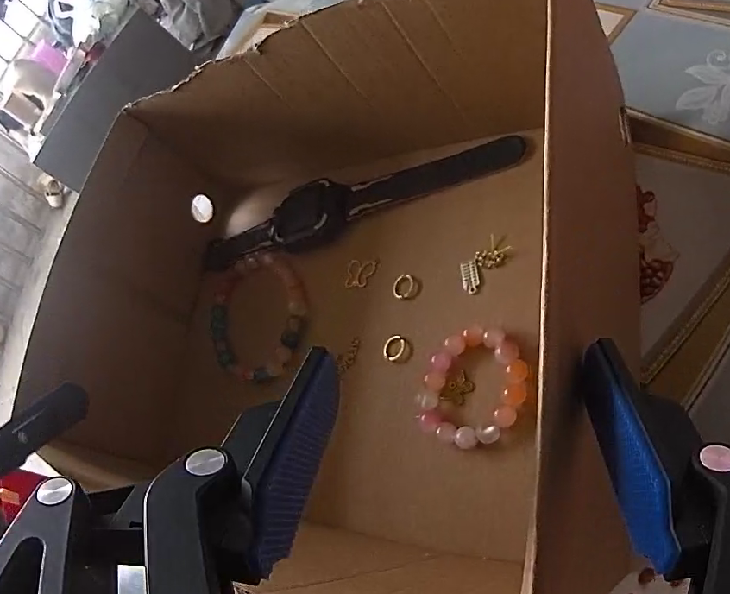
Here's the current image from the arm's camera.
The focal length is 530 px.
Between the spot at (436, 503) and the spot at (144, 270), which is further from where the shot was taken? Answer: The spot at (144, 270) is further.
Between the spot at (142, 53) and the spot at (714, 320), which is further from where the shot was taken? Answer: The spot at (142, 53) is further.
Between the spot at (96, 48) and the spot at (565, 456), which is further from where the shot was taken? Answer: The spot at (96, 48) is further.
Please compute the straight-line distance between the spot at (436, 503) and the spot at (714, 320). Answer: ~13.7 centimeters
